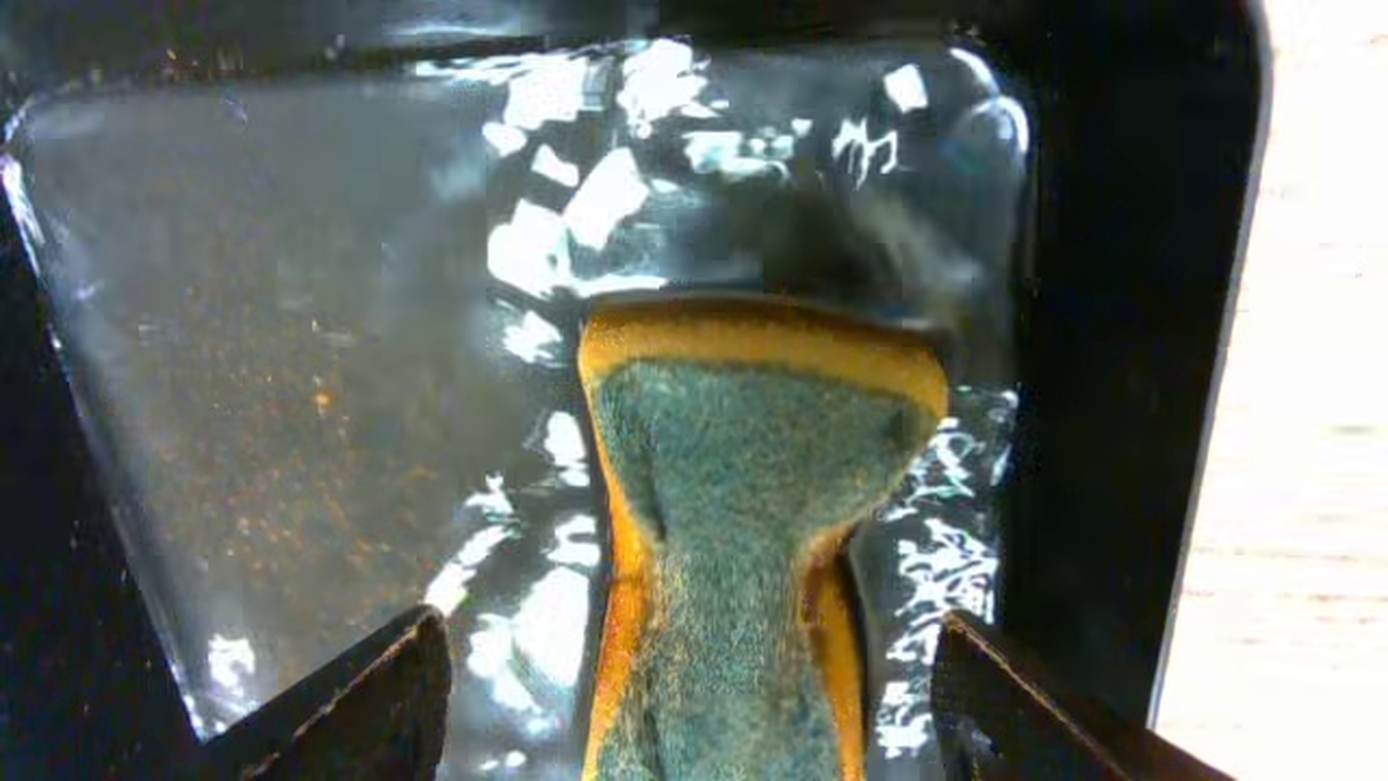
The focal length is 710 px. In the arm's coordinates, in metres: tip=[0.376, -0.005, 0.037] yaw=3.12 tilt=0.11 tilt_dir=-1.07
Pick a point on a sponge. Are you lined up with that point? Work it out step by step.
Sponge: at (747, 521)
Spot straight below the gripper: (691, 593)
Error right in the image ≈ 0.008 m
Error up in the image ≈ 0.013 m
Image right, in the arm's axes = (cos(yaw), sin(yaw)) = (cos(3.12), sin(3.12)) = (-1.000, 0.022)
Image up, in the arm's axes = (-sin(yaw), cos(yaw)) = (-0.022, -1.000)
Move = error right * image right + error up * image up = 0.008 * (-1.000, 0.022) + 0.013 * (-0.022, -1.000) = (-0.008, -0.013) m
Goal = tip + move = (0.376, -0.005) + (-0.008, -0.013) = (0.368, -0.018) m
Length of the move = sqrt((-0.008)^2 + (-0.013)^2) = 0.015 m
Lined up (within 0.02 m)? 0.015 < 0.02, so yes
